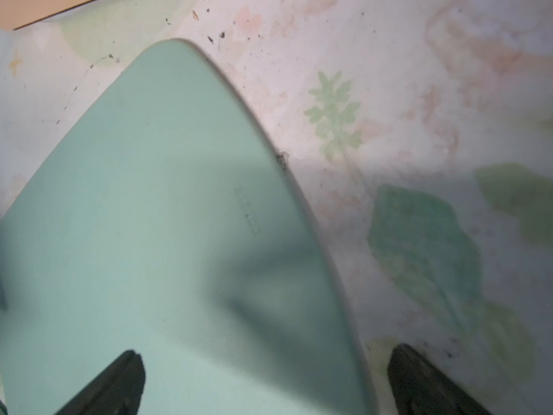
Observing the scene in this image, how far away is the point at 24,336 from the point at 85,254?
0.106 m

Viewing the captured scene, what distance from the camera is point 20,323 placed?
0.196 m

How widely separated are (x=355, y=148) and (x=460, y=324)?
0.067m

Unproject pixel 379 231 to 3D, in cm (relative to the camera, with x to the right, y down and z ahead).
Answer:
(3.8, 0.9, 10.2)

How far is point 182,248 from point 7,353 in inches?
8.54

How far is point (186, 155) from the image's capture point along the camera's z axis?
0.133 metres

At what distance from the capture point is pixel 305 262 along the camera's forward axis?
0.359 feet

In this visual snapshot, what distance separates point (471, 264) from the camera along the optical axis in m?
0.092

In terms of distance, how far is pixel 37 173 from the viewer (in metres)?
0.192

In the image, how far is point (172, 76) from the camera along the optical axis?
0.461 ft

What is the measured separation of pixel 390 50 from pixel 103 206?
171 millimetres

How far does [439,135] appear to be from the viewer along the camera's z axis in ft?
0.316

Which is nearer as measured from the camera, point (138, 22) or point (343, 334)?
point (343, 334)

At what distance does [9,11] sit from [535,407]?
0.356 meters

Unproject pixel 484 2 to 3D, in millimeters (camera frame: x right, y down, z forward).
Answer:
(70, -65, 93)

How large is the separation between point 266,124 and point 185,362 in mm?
118

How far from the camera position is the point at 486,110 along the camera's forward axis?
9.2 centimetres

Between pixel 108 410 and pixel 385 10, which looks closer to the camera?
pixel 108 410

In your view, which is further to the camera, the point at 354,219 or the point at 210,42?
the point at 210,42

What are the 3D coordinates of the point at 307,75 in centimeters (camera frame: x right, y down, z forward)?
(1.3, -5.3, 11.4)

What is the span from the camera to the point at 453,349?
9.2cm

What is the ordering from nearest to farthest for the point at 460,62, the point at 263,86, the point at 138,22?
the point at 460,62 → the point at 263,86 → the point at 138,22

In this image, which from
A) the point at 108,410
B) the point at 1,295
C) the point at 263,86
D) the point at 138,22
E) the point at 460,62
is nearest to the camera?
the point at 108,410
